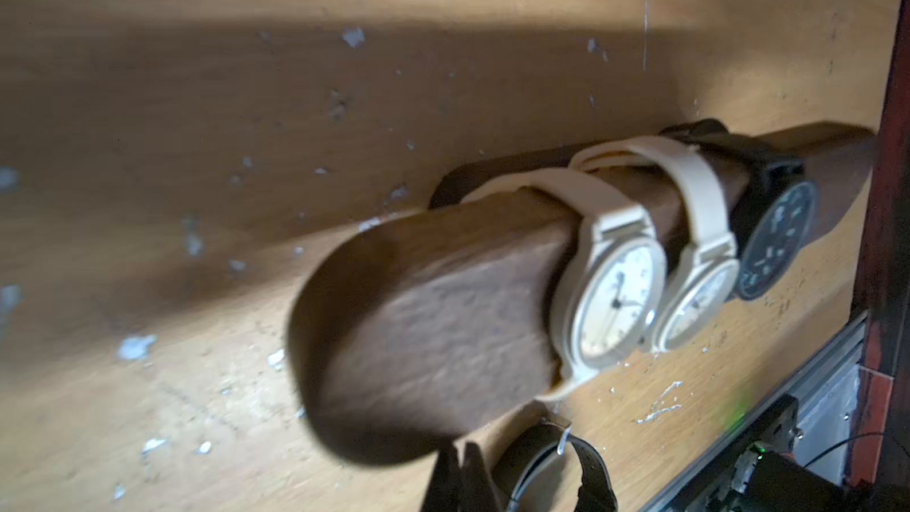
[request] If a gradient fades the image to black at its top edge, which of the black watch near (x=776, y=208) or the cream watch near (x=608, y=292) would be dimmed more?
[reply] the black watch
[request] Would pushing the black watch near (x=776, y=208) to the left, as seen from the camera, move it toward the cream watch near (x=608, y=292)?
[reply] yes
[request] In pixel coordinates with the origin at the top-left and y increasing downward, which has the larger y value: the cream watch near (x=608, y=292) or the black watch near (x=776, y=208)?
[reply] the cream watch
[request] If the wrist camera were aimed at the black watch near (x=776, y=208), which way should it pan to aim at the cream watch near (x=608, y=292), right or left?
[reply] left
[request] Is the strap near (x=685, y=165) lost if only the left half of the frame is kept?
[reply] yes
